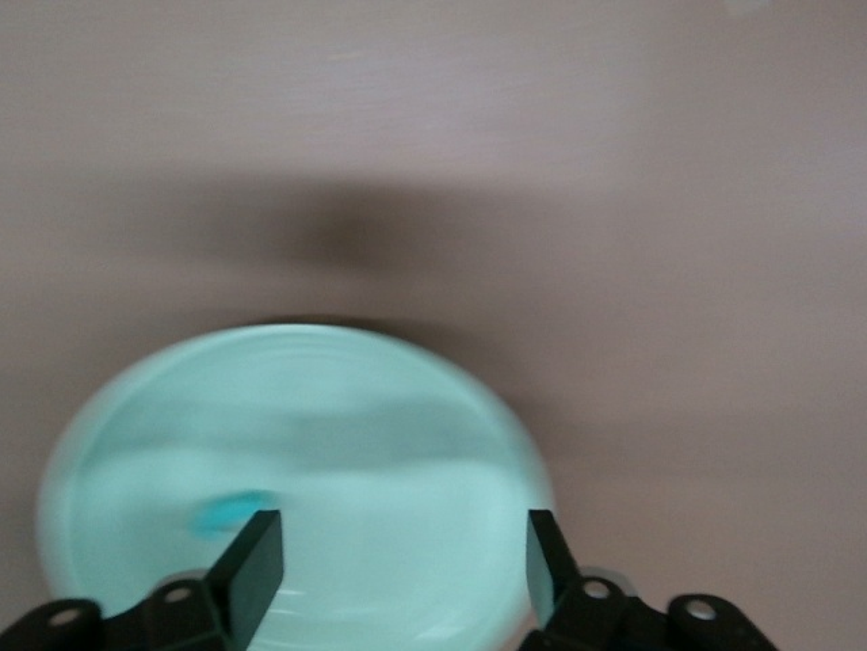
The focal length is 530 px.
* **the plate at 340,407 L/R:** Left
* **the plate at 340,407 z distance from camera:** 22.1cm
